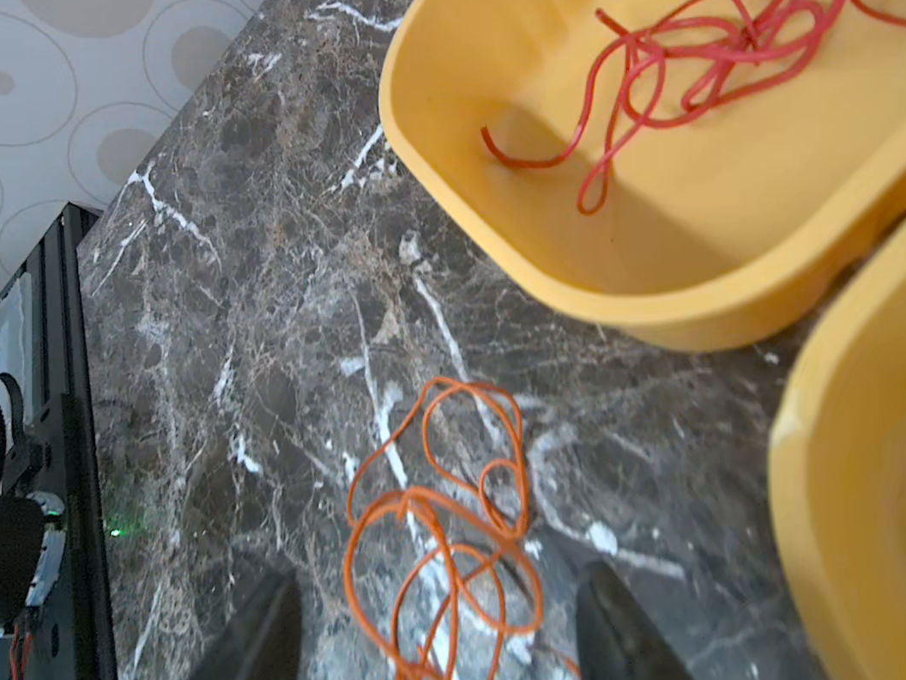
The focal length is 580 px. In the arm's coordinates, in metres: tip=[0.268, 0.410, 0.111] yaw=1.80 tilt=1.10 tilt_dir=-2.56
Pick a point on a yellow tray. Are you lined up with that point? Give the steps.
Yellow tray: at (755, 198)
Spot straight below the gripper: (621, 604)
Error right in the image ≈ 0.062 m
Error up in the image ≈ 0.103 m
Image right, in the arm's axes = (cos(yaw), sin(yaw)) = (cos(1.80), sin(1.80)) = (-0.227, 0.974)
Image up, in the arm's axes = (-sin(yaw), cos(yaw)) = (-0.974, -0.227)
Move = error right · image right + error up · image up = 0.062 · (-0.227, 0.974) + 0.103 · (-0.974, -0.227) = (-0.114, 0.037) m
New position = tip + move = (0.268, 0.410) + (-0.114, 0.037) = (0.154, 0.447) m
Distance to move = √((-0.114)² + 0.037²) = 0.120 m
Lined up (within 0.02 m)? 0.120 ≥ 0.02, so no
